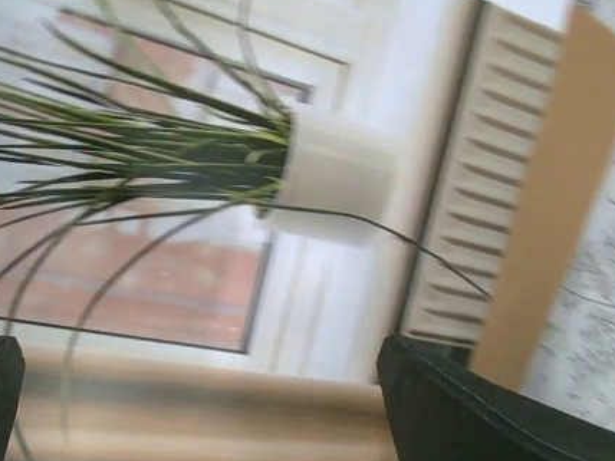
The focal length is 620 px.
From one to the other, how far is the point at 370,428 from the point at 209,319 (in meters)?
0.09

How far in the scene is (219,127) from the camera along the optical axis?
21.3 centimetres

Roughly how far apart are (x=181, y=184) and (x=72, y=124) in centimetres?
4.1

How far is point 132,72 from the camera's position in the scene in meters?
0.20

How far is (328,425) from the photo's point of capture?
0.25m

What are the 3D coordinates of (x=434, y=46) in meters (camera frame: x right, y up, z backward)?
(0.047, 0.070, -0.251)

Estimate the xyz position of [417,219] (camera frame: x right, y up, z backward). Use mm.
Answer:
(43, 4, -257)

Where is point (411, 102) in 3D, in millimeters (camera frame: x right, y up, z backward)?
(39, 49, -250)

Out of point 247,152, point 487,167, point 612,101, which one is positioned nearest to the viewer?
point 247,152

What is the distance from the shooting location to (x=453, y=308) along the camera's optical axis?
10.69 inches

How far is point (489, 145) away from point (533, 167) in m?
0.03

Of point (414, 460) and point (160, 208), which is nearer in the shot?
point (414, 460)

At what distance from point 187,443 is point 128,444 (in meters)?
0.02

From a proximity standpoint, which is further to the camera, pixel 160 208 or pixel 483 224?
pixel 483 224

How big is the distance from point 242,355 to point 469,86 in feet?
0.46

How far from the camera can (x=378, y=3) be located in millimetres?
237

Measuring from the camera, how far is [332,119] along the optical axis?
0.23 metres

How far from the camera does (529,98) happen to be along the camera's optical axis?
278mm

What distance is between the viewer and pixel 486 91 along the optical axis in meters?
0.27

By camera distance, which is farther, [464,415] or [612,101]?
[612,101]

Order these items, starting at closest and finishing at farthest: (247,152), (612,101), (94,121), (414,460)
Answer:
(414,460) → (94,121) → (247,152) → (612,101)

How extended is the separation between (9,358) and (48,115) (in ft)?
0.29

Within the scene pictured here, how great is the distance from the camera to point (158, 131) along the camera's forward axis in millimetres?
203
